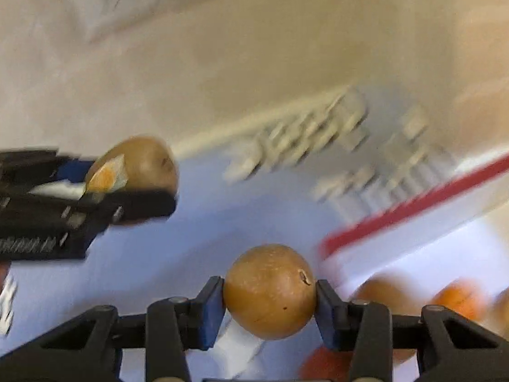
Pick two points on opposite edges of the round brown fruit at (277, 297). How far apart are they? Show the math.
Physical size ≈ 3.6 cm
Edges: (238, 258), (305, 325)
Size in the image = √((305 − 238)² + (325 − 258)²) = 95 px
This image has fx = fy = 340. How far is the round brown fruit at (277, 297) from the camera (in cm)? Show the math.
Depth = focal length × physical size / size in the image = 340 × 3.6 / 95 = 12.9 cm
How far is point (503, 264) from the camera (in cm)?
25.5
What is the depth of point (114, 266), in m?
0.361
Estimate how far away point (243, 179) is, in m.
0.399
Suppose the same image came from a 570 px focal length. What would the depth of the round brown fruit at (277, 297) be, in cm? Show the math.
Depth = focal length × physical size / size in the image = 570 × 3.6 / 95 = 21.6 cm
